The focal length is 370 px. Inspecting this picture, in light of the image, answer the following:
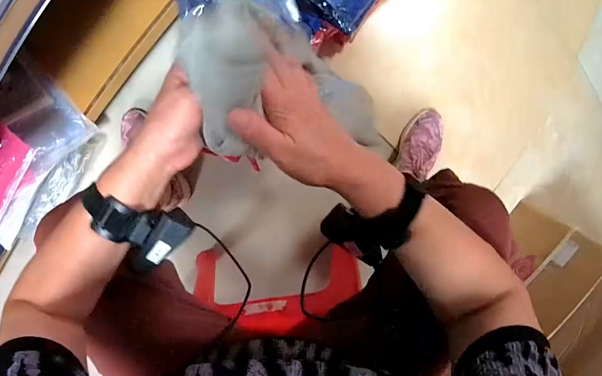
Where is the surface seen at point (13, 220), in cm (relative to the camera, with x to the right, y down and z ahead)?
(-61.1, 9.0, 60.6)

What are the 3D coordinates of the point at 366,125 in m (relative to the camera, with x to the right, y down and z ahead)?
(0.082, -0.075, 0.444)

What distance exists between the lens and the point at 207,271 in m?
0.78

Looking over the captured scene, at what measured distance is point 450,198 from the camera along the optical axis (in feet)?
1.50

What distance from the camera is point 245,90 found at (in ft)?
0.85

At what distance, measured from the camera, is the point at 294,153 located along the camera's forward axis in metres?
0.29

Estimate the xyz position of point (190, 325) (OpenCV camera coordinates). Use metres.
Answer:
(-0.143, 0.194, 0.462)

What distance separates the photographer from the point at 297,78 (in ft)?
1.06

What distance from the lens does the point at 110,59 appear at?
682 millimetres

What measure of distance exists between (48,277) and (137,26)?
24.29 inches

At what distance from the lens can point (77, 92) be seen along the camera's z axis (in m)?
0.67

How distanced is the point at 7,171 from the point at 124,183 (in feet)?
1.37

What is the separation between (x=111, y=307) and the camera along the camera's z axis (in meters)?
0.42

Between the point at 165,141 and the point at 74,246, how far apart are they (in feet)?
0.42

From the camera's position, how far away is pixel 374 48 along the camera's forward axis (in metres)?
0.79
